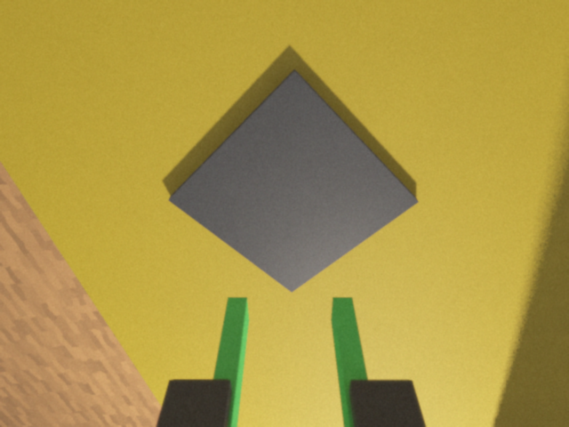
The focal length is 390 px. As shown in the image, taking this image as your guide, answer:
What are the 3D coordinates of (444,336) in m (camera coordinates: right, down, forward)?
(0.121, 0.093, 0.296)

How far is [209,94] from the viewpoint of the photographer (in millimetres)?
199

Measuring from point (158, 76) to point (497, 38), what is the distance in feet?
0.535

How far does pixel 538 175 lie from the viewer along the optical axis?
8.69 inches

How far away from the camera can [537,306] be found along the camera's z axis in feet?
0.908

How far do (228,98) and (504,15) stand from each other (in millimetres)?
134

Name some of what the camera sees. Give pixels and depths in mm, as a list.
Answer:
- tile [292, 187]: 222 mm

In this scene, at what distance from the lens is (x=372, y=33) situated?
0.597 ft

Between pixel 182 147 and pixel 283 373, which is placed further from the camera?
pixel 283 373

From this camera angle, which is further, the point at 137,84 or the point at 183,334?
the point at 183,334

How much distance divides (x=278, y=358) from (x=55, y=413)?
5.372 feet

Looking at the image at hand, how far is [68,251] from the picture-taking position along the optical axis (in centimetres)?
25.6

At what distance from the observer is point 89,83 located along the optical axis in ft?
0.644

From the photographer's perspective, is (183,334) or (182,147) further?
(183,334)

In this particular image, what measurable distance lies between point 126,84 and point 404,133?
0.146 m

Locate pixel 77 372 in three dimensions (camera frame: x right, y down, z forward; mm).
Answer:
(-729, 559, 1376)

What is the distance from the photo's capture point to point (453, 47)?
0.606 feet

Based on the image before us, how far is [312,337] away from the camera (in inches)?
11.74
